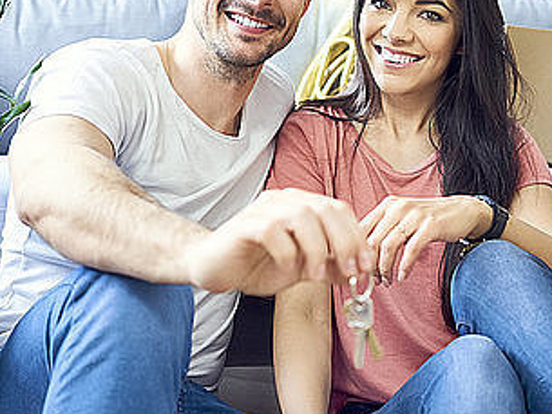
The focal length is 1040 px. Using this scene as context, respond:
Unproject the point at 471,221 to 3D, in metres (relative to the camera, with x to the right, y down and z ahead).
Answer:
(0.23, 0.02, 1.22)

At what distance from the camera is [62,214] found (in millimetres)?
982

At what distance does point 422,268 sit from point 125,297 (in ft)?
1.76

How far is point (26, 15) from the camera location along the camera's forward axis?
2.28 metres

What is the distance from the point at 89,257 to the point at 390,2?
68cm

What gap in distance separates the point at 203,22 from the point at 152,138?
19 centimetres

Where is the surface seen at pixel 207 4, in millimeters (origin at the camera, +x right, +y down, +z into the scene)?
(-90, -264, 1346)

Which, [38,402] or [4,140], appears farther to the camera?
[4,140]

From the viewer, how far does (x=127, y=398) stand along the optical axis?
2.87ft

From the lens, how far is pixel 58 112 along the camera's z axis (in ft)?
3.74

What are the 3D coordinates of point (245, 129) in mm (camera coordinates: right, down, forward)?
(-40, -102, 1355)

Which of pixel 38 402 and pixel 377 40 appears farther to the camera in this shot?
pixel 377 40

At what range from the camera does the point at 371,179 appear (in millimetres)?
1411

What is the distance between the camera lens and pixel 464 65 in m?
1.44

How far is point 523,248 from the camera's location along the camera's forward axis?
51.0 inches

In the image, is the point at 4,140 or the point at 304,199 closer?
the point at 304,199

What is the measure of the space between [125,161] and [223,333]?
0.25 metres

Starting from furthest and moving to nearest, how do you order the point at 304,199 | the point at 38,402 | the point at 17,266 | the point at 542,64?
the point at 542,64, the point at 17,266, the point at 38,402, the point at 304,199

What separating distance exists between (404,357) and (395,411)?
181mm

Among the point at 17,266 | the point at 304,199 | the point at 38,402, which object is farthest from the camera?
the point at 17,266

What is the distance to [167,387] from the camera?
91cm

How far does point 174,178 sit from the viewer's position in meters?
1.27

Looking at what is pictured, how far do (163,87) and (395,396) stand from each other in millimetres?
470
